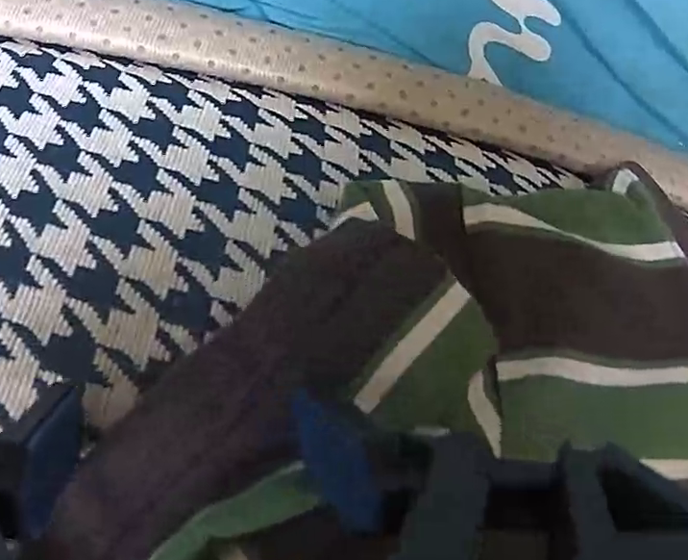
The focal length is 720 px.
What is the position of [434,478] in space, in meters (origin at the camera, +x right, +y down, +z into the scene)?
(0.012, 0.025, 0.088)

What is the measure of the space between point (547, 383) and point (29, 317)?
139mm

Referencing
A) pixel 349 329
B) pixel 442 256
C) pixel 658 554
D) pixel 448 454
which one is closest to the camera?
pixel 658 554

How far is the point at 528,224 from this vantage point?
0.227 metres

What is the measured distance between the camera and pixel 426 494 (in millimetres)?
85

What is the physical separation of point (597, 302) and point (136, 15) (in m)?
0.189

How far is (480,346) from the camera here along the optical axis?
191 millimetres

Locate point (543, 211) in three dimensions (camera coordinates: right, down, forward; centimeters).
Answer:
(6.8, -2.2, 23.6)

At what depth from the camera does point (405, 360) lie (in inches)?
6.95

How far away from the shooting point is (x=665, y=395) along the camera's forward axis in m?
0.204

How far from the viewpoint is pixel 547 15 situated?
28.1 centimetres

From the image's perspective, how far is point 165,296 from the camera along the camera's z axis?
0.187 meters

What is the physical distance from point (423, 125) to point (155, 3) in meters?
0.112

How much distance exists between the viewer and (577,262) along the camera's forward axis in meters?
0.225

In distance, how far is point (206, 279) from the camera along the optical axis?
0.194 metres

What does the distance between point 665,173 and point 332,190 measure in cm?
16.2

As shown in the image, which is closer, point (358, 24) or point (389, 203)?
point (389, 203)

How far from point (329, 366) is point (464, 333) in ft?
0.138

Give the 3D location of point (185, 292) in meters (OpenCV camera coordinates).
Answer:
(-0.042, 0.003, 0.190)

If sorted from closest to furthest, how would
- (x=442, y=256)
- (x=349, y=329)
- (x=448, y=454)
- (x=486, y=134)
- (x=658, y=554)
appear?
(x=658, y=554)
(x=448, y=454)
(x=349, y=329)
(x=442, y=256)
(x=486, y=134)

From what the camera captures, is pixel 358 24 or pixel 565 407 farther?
pixel 358 24

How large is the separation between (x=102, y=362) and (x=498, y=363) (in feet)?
0.342
